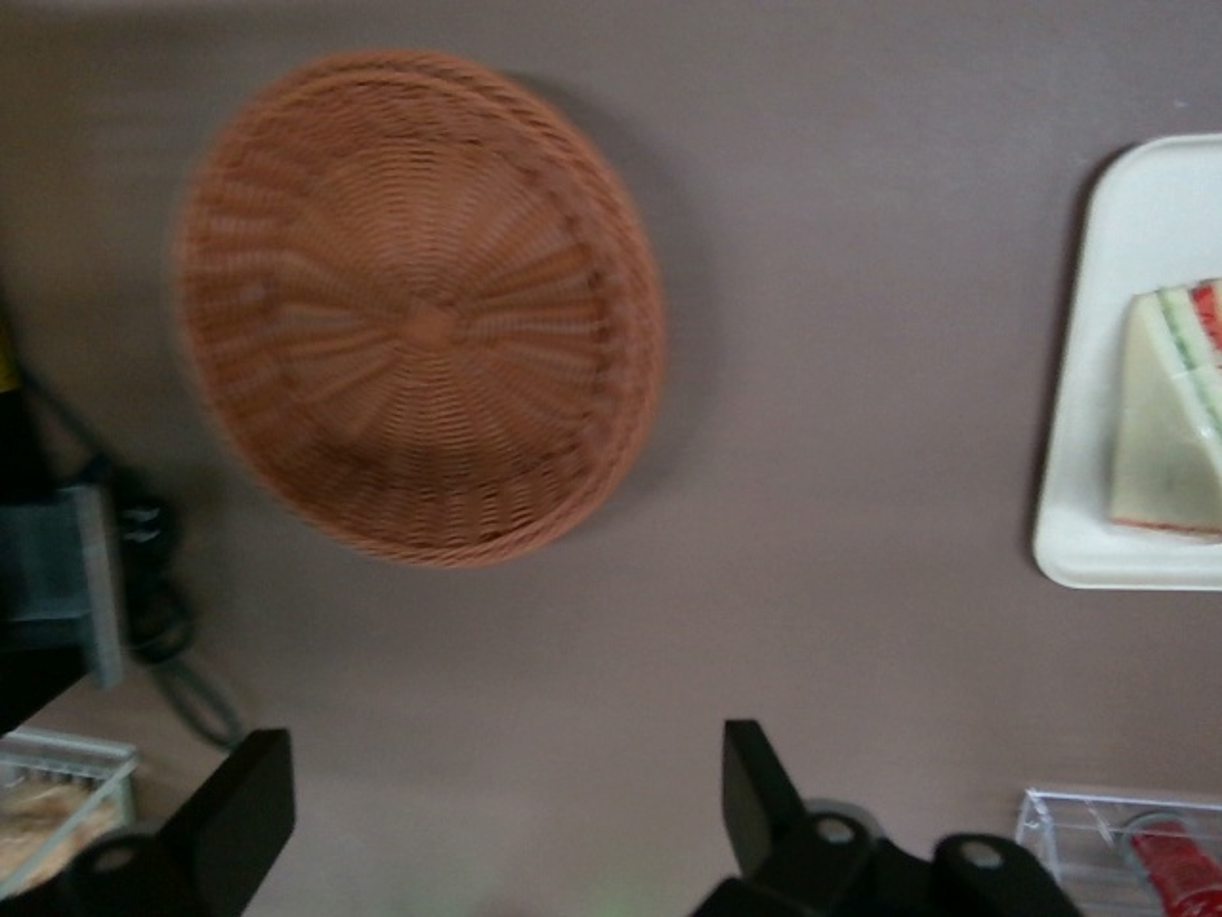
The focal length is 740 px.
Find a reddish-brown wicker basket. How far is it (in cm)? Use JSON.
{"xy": [422, 295], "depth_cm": 45.8}
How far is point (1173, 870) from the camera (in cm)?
51.2
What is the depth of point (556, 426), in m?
0.477
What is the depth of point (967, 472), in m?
0.468
